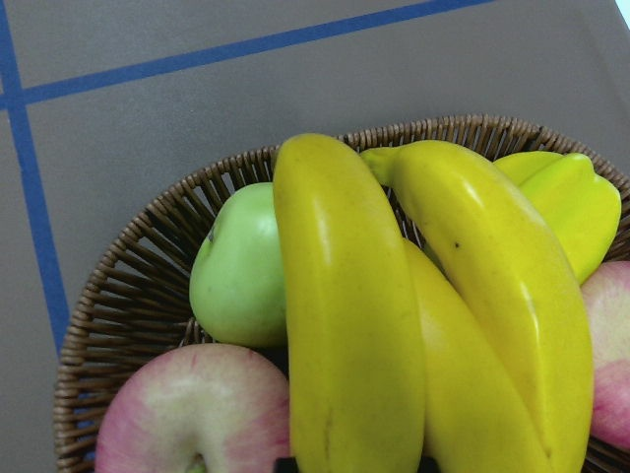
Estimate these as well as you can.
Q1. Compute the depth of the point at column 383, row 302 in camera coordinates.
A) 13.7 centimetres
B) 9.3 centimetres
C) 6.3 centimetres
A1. A) 13.7 centimetres

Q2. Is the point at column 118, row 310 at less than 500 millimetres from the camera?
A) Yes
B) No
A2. A) Yes

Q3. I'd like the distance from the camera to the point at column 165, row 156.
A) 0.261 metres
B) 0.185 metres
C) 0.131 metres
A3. A) 0.261 metres

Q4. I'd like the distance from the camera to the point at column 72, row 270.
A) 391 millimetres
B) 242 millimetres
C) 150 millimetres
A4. B) 242 millimetres

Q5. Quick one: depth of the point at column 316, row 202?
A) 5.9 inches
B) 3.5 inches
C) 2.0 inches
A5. A) 5.9 inches

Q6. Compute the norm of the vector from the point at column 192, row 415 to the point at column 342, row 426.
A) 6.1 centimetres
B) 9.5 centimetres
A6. A) 6.1 centimetres

